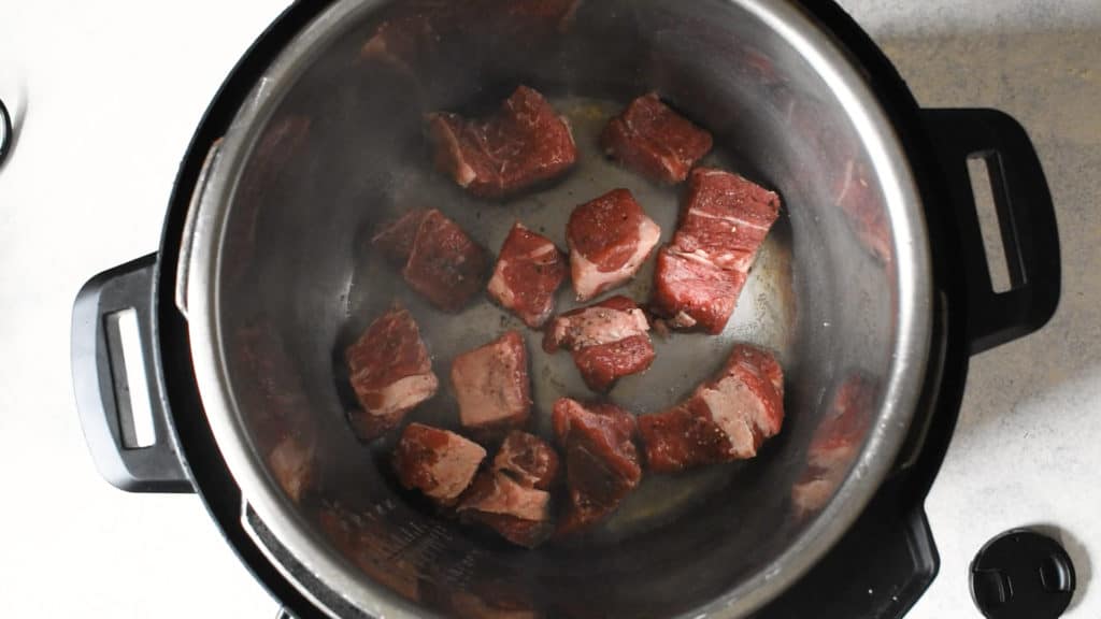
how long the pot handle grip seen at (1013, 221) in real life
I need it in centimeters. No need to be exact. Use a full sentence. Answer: End to end, the pot handle grip seen at (1013, 221) spans about 8cm.
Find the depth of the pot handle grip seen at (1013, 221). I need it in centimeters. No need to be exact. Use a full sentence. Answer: The z-distance from the camera to the pot handle grip seen at (1013, 221) is 39cm.
